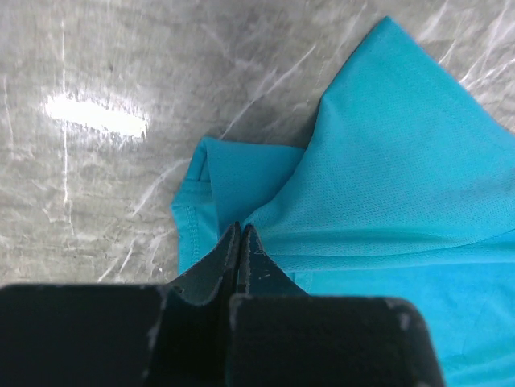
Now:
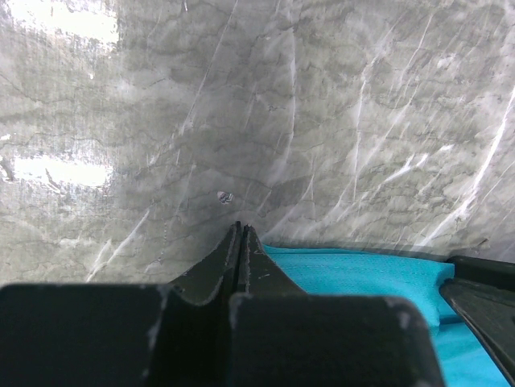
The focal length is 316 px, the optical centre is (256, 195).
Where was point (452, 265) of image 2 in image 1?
out of view
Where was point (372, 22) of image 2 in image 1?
out of view
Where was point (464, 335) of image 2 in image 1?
out of view
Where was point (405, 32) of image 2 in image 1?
out of view
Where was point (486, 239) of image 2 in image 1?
out of view
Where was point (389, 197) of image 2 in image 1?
[509, 80]
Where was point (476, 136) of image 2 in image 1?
out of view
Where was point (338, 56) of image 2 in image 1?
out of view
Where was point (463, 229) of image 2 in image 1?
out of view
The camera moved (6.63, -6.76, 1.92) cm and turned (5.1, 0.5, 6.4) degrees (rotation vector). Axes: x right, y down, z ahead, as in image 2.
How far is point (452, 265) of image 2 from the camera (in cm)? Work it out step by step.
Same point in image 1: out of view, so can't triangulate
Depth by eye ≈ 19.7 cm
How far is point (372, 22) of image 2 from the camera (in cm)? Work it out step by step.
Same point in image 1: out of view, so can't triangulate
Depth by eye ≈ 12.8 cm
